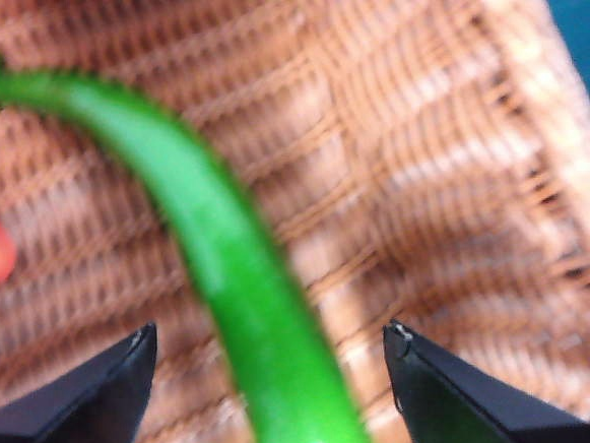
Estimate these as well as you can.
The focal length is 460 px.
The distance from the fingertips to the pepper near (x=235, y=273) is 2.5 cm.
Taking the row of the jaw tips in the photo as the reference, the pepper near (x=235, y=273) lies above it.
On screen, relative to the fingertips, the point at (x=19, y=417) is lower.
